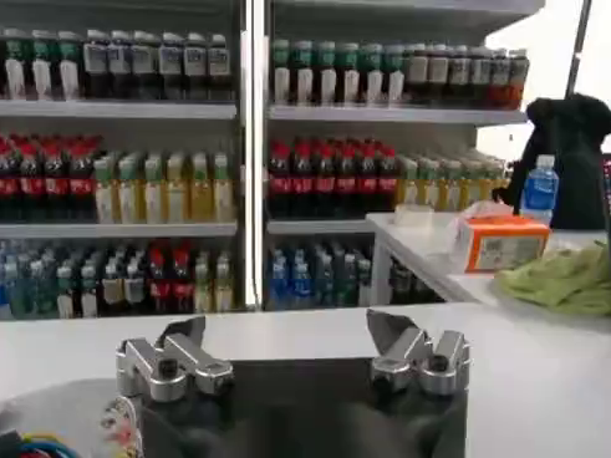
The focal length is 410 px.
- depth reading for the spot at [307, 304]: 5 feet
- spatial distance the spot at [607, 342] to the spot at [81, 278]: 4 feet
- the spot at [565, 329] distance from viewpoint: 2 feet
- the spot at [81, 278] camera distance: 4 feet
